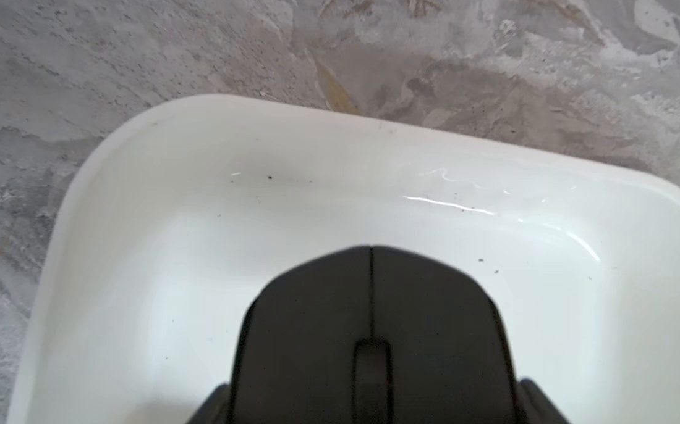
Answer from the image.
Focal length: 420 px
How far away does the mouse at (369, 327) sit from the point where this was shot in centimeters? Number only.
8.0
How far does point (669, 171) lie from the point of view of this shot in centimeters? Number only.
20.6
I'm wondering how far the storage box at (151, 294) is from the mouse at (369, 327). In centimeters, please. Number only.
14.7
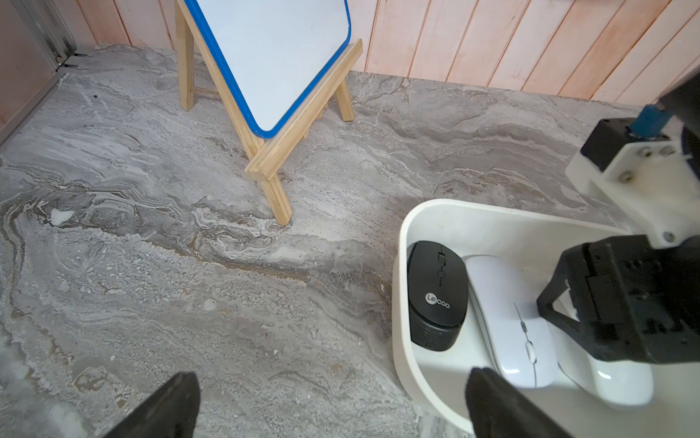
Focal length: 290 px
How far away does the black mouse at (435, 292) sit from the point where this was shot in centimeters? Number only.
24.6
How far does point (415, 301) lie from the point of view of this shot in centimeters? Number only.
24.2
I'm wondering how far point (415, 301) is from point (447, 244). In centimeters, please. Number only.
7.8
